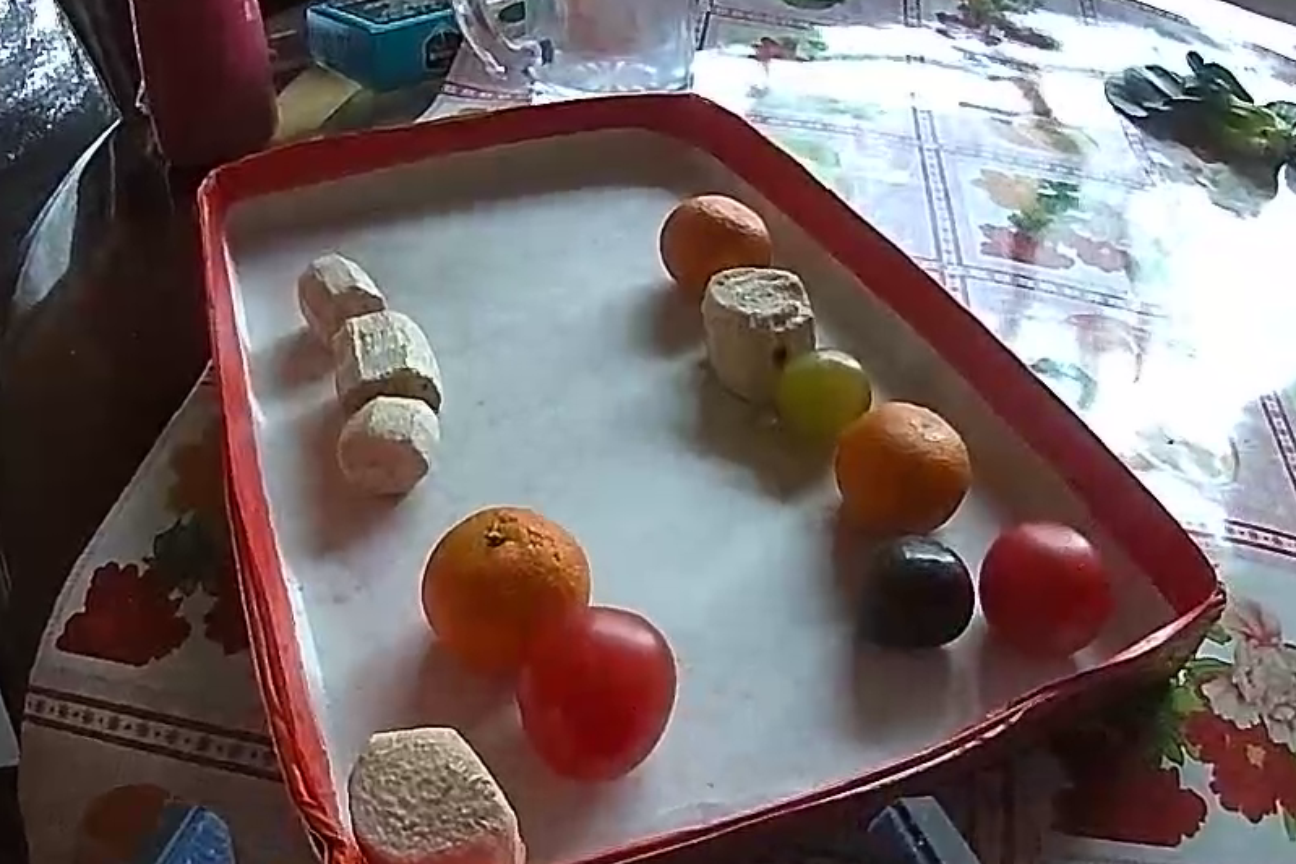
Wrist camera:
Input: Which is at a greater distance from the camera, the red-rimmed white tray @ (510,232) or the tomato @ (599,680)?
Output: It's the red-rimmed white tray.
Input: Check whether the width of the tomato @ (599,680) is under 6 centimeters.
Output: yes
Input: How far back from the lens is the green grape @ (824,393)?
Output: Its depth is about 10.2 inches.
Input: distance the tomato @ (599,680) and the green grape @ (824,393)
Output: roughly 4.6 inches
